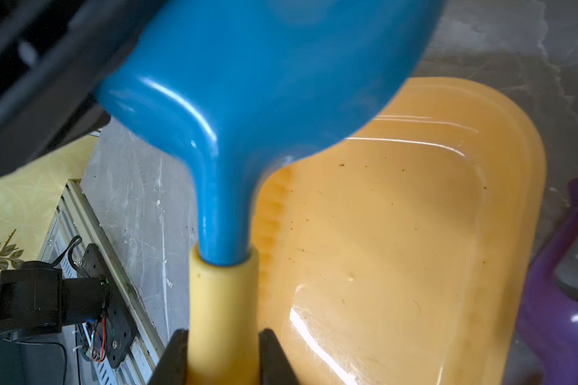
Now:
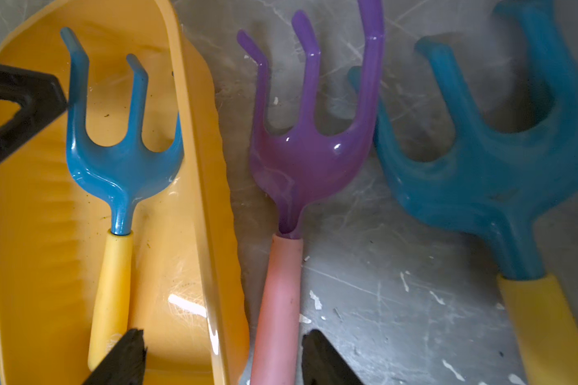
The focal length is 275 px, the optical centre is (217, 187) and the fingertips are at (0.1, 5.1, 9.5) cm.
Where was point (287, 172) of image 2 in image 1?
[573, 350]
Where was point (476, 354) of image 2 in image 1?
out of view
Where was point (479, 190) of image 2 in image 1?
out of view
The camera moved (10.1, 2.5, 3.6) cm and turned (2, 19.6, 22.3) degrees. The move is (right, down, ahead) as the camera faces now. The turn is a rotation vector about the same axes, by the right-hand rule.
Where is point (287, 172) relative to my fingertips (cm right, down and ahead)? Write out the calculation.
In image 1: (573, 350)
Lens distortion: small
With the camera's turn undone = (573, 350) rotated by (-2, -19.6, -22.3) degrees = (420, 221)
Shift in x = 420 - 287 = 133 px
Pixels from centre = 420 - 217 = 203 px
Depth = (focal length * move right - pixels from centre * move ahead) / shift = (275 * 10.1 - 203 * 3.6) / 133 = (2777.5 - 730.8) / 133 = 2046.7 / 133 = 15.4 cm
Right of the camera = (x - centre x) * depth / focal length = (287 - 217) * 15.4 / 275 = 3.9 cm
Down from the camera = (y - centre y) * depth / focal length = (172 - 187) * 15.4 / 275 = -0.8 cm
Offset = (right, down, depth) - fingertips = (3.9, -0.8, 15.4) - (0.1, 5.1, 9.5) = (3.8, -5.9, 5.9) cm
Between the fingers? no
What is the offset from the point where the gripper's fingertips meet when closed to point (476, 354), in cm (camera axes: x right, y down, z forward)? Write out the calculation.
In image 1: out of view, so can't triangulate
Depth ≈ 13.3 cm
Right of the camera ≈ 12.5 cm
Down from the camera ≈ 7.6 cm
Offset = (right, down, depth) - fingertips = (12.5, 7.6, 13.3) - (0.1, 5.1, 9.5) = (12.4, 2.5, 3.8) cm
Between the fingers? no
